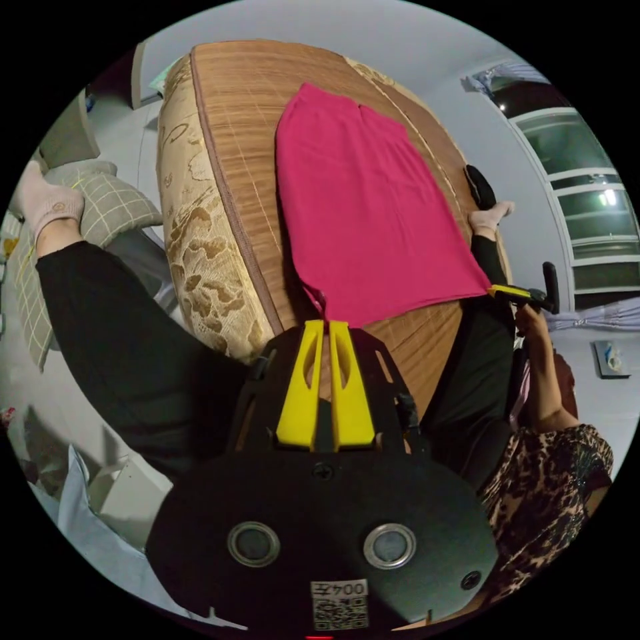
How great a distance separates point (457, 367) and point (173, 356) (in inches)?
29.84

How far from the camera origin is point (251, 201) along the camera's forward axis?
281mm

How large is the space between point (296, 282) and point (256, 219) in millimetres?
134

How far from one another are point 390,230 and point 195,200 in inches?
17.02

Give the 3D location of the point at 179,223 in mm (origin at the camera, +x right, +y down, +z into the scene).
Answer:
(-264, -191, 258)

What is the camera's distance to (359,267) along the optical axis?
374mm

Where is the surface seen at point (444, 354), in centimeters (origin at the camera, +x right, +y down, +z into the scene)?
(42.2, 9.6, 56.9)

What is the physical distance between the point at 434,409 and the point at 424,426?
0.219 feet

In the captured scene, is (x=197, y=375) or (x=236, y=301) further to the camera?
(x=236, y=301)

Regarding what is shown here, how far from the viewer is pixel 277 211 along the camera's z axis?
30.4 centimetres

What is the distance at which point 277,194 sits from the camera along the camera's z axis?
0.993 ft

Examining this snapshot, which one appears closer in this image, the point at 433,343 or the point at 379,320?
the point at 379,320

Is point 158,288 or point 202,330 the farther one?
point 158,288

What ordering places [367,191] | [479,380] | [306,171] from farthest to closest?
[479,380], [367,191], [306,171]

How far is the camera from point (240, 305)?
0.944 ft

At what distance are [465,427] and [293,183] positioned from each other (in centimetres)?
77.4

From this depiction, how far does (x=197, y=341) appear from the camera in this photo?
25.4cm

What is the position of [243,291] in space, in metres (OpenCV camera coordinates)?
(-0.128, -0.057, 0.286)

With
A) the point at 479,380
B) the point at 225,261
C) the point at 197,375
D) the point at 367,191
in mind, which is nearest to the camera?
the point at 197,375

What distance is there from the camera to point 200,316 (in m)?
0.290

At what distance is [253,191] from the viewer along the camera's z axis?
281mm

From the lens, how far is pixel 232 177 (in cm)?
26.0

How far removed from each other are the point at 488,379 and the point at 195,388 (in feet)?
2.524
